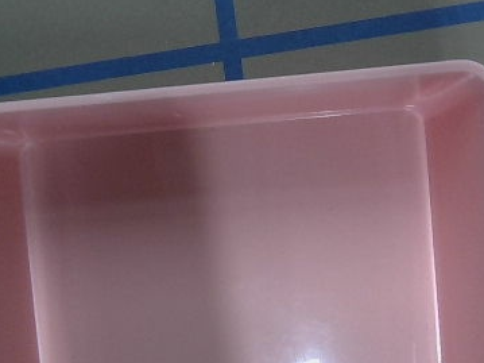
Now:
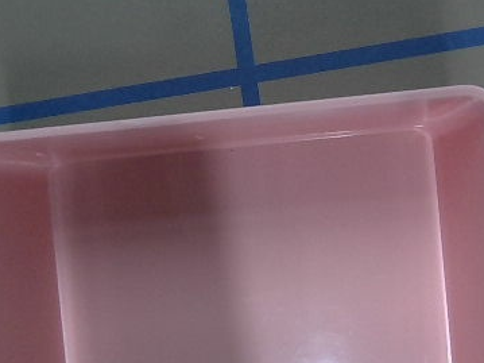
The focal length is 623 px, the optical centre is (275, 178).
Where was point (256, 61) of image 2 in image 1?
[240, 35]
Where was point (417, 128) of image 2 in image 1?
[408, 108]
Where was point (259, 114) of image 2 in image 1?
[241, 91]
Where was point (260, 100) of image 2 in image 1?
[244, 76]
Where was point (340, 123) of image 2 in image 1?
[327, 102]
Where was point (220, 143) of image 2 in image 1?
[201, 122]
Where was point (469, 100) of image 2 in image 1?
[464, 77]
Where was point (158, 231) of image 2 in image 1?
[136, 214]
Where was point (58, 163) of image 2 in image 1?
[29, 142]
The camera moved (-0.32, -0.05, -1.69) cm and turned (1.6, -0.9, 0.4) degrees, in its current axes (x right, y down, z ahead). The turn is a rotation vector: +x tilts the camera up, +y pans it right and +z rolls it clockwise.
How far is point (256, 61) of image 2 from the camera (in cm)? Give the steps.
Match in image 1: (240, 35)
Lens distortion: small
With the camera's turn undone = (240, 35) rotated by (-1.6, 0.9, -0.4) degrees = (249, 54)
Parallax in x = 249 - 256 = -7 px, too small to triangulate
Depth ≈ 35.7 cm
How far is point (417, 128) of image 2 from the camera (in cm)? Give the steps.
Match in image 1: (408, 108)
Lens distortion: small
With the camera's turn undone = (408, 108) rotated by (-1.6, 0.9, -0.4) degrees = (417, 124)
Parallax in y = 124 - 128 = -4 px, too small to triangulate
Depth ≈ 34.5 cm
